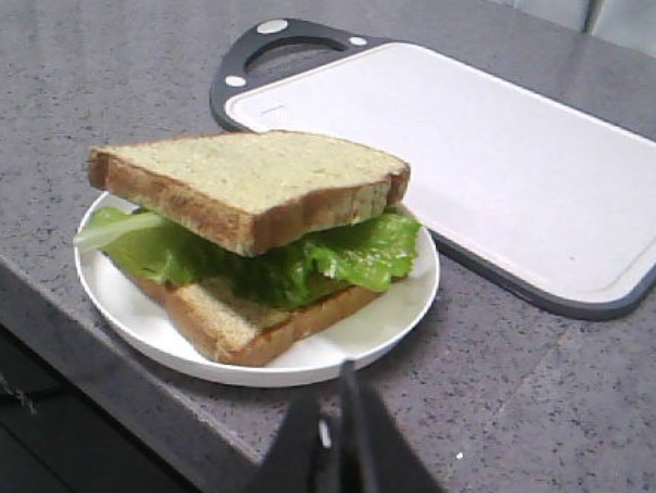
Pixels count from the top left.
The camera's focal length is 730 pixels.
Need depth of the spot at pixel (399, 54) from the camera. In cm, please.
64.5

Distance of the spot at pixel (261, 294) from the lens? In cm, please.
33.6

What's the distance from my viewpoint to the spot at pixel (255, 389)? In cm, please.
32.3

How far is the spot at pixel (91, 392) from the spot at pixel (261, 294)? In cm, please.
10.5

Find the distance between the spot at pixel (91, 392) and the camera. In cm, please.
36.6

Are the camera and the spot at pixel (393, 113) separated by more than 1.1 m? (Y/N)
N

